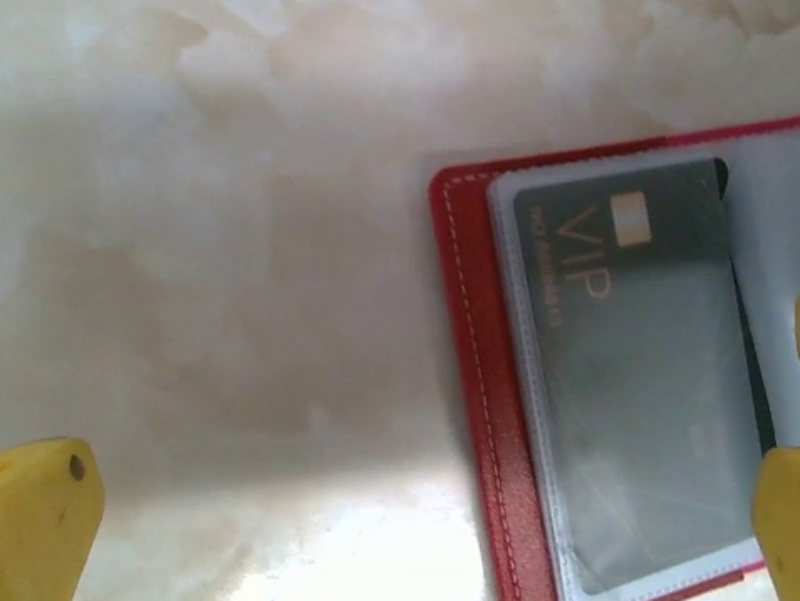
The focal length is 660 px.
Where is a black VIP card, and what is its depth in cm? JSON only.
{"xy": [646, 423], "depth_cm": 14.3}
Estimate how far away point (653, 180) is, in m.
0.146
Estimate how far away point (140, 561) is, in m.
0.129
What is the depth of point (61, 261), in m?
0.128
